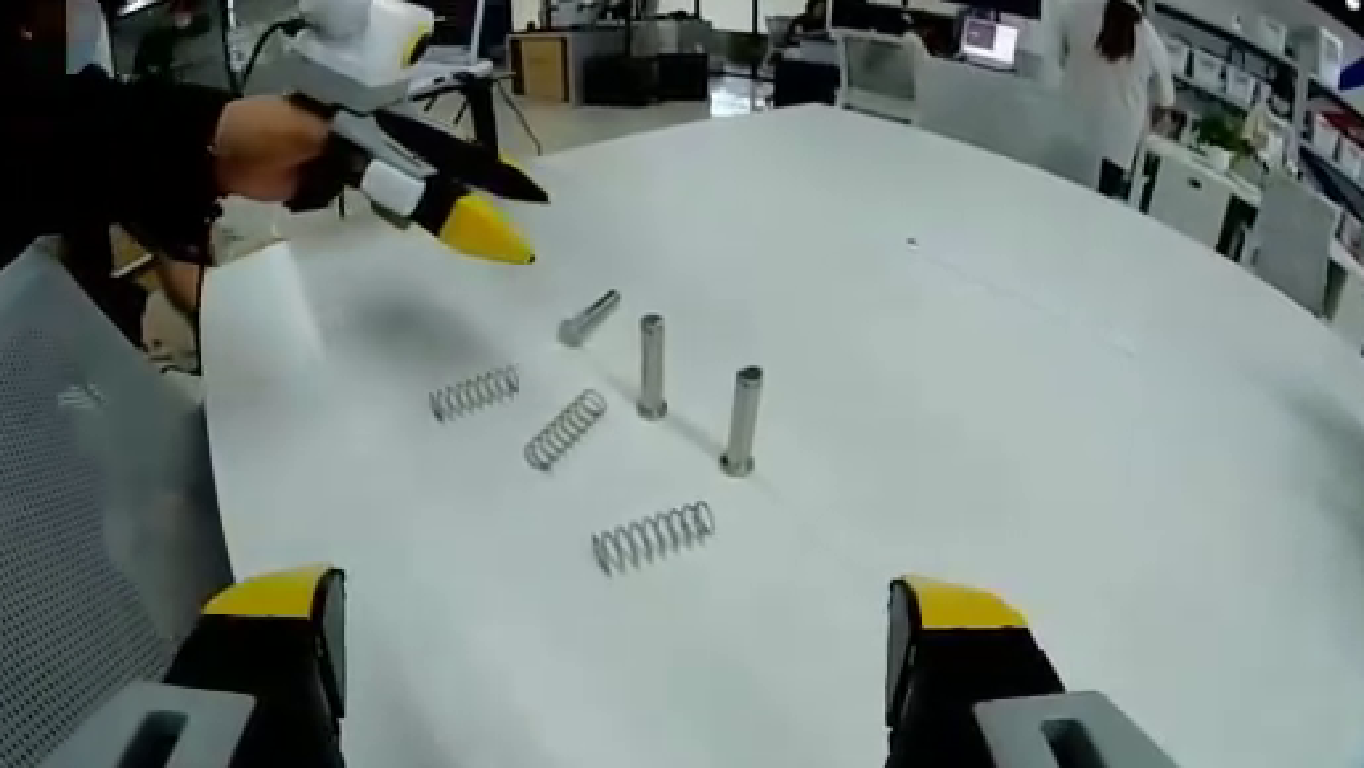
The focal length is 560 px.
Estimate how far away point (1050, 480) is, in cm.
23.3
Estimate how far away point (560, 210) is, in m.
0.578
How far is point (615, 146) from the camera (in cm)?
78.2
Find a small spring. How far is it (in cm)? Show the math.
Position in the image: (456, 401)
Endpoints: (433, 408), (518, 378)
Size in the image = sqrt((518 - 433)^2 + (408 - 378)^2) = 90 px
Actual size: about 5.5 cm
Distance from the camera = focal length * actual size / size in the image = 560 * 5.5 / 90 = 34.2 cm
